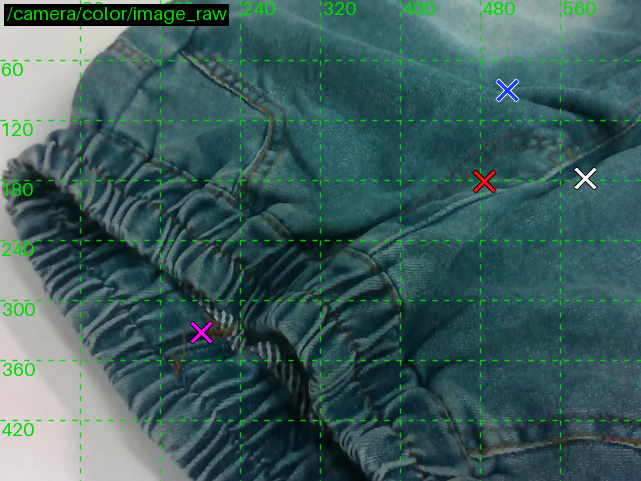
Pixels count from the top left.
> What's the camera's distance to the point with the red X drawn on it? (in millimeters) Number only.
282
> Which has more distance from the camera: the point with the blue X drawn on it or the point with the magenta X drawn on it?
point with the blue X drawn on it
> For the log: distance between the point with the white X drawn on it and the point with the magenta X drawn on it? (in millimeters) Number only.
184
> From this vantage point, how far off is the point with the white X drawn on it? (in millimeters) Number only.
278
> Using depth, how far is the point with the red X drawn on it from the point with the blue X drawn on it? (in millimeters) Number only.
69
